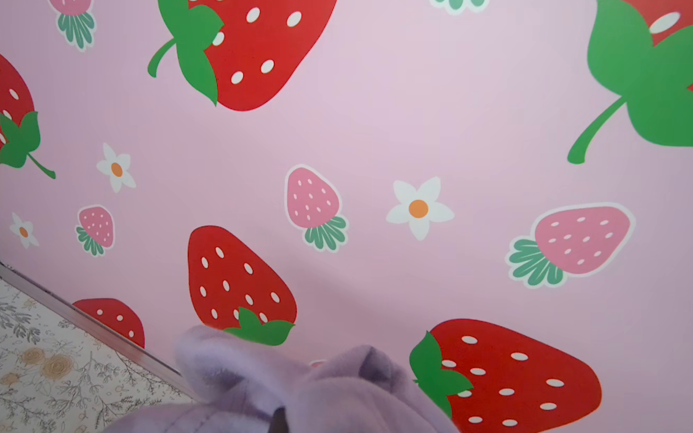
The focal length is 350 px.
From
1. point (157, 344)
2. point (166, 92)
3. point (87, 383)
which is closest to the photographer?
point (166, 92)

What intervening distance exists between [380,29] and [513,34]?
104 mm

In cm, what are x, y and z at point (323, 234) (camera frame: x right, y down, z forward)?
(-2.9, 2.0, 40.6)

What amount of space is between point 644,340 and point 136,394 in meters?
0.628

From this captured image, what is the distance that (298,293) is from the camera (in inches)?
17.51

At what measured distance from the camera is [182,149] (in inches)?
16.06

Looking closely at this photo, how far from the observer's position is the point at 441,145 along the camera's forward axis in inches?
13.53

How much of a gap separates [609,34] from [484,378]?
0.329 metres

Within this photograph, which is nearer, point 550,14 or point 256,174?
point 550,14

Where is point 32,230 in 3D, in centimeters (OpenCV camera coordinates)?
(-53.3, 2.2, 53.0)

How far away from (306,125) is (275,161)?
53mm

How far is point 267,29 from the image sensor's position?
1.113ft

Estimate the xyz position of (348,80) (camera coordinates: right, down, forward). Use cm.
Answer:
(0.0, -12.0, 34.1)

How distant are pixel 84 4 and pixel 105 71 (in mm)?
66

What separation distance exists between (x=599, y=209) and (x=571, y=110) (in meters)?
0.085

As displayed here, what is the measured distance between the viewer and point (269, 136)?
37.8 centimetres

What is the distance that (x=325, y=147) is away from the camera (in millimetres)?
369

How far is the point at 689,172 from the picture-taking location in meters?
0.311

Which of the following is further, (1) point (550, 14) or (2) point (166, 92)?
(2) point (166, 92)

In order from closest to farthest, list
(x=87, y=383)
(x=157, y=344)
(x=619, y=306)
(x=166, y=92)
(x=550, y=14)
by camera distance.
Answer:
(x=550, y=14) → (x=619, y=306) → (x=166, y=92) → (x=87, y=383) → (x=157, y=344)

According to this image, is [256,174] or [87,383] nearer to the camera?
[256,174]

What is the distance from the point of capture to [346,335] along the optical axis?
1.475 feet

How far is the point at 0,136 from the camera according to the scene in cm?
46.9
